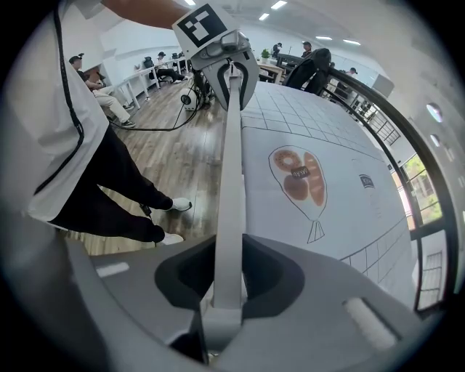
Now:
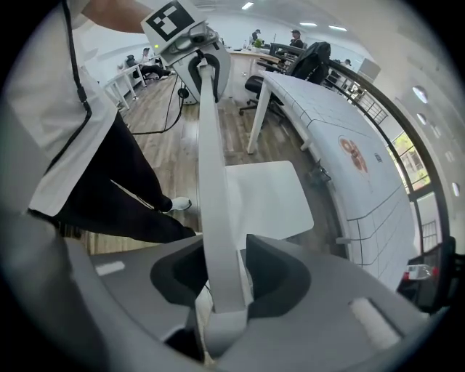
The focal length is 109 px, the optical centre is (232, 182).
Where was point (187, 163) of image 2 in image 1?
[174, 166]
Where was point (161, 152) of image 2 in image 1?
[155, 154]
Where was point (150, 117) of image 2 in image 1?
[155, 118]
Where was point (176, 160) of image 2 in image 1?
[166, 163]
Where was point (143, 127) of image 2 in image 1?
[147, 127]
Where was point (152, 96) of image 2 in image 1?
[162, 99]
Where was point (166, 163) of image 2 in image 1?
[156, 165]
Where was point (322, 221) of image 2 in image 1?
hidden
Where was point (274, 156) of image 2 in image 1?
hidden
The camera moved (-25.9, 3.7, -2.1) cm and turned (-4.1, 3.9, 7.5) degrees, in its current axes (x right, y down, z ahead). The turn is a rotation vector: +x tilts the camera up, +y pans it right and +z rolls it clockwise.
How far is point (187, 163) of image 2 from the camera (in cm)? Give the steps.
In image 1: (174, 166)
Lens distortion: too large to triangulate
Estimated depth ~ 105.4 cm
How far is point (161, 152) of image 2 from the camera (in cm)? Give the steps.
In image 1: (155, 154)
Lens distortion: too large to triangulate
Estimated depth ~ 109.4 cm
